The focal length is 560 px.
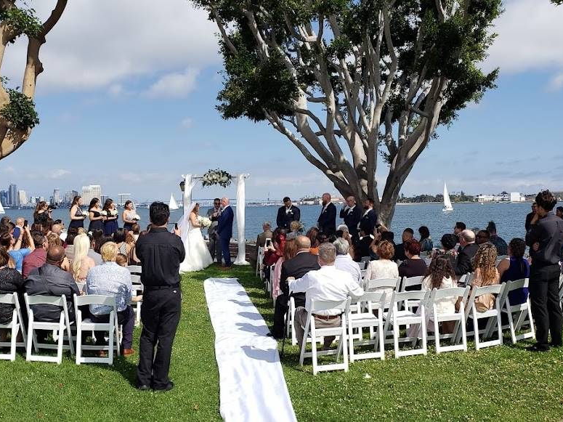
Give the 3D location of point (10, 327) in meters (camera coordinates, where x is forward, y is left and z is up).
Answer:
(6.34, 3.09, -1.34)

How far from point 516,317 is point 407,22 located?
10388mm

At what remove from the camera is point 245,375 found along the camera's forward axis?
6.03 meters

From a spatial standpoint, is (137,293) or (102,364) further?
(137,293)

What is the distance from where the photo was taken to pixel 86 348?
20.6 feet

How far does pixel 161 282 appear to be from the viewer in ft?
18.4

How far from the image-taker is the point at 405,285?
7936 millimetres

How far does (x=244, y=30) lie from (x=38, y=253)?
34.4ft

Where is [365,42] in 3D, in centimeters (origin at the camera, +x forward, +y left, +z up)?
(1334, -198, 400)

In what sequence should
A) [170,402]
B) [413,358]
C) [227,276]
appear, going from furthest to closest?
[227,276] → [413,358] → [170,402]

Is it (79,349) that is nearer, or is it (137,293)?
(79,349)

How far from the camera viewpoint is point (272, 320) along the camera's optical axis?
8601 millimetres

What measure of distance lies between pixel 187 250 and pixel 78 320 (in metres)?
8.12

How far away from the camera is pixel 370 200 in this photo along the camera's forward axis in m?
14.4

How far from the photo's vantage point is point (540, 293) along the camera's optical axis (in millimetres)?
6698

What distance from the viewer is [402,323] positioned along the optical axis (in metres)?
6.62

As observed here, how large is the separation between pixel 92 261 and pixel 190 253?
6565 mm

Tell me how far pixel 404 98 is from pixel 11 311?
13159 millimetres

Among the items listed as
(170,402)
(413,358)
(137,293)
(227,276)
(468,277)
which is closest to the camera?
(170,402)

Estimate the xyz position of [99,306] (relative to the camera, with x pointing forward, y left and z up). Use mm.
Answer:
(6373, 2080, -1098)

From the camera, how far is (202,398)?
215 inches

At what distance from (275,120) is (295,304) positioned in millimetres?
9443

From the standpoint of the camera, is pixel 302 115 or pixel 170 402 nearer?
pixel 170 402
